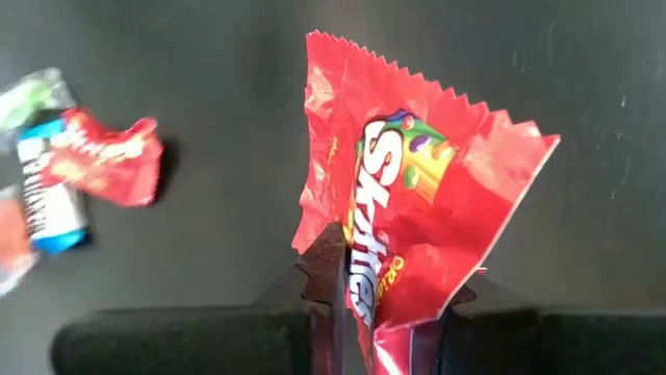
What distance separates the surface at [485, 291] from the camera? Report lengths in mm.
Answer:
Somewhere near 64 millimeters.
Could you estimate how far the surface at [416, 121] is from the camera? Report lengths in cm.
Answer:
That's 7.2 centimeters.
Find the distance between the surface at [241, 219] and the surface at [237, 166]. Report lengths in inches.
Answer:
Around 1.5 inches.
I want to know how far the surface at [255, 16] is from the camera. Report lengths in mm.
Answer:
Somewhere near 260 millimeters.
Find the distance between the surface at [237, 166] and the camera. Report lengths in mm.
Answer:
Around 238 millimeters.
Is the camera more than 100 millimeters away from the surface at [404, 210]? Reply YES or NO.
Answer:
NO
